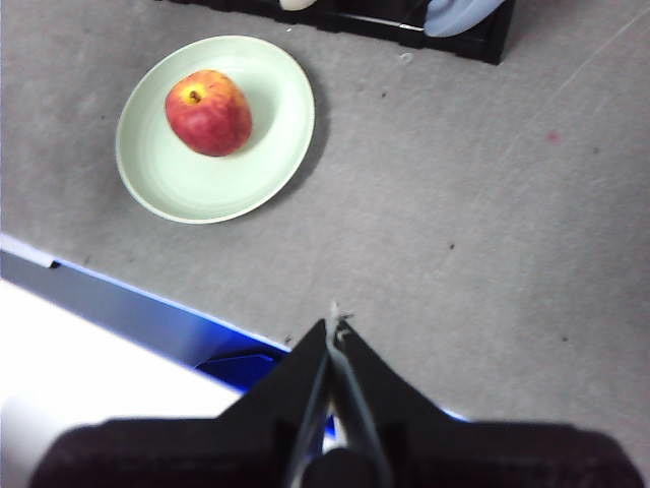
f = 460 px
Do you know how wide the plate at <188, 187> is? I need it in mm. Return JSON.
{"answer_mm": 203}
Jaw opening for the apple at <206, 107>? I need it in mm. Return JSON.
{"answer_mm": 69}
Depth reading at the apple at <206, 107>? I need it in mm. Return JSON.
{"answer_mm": 392}
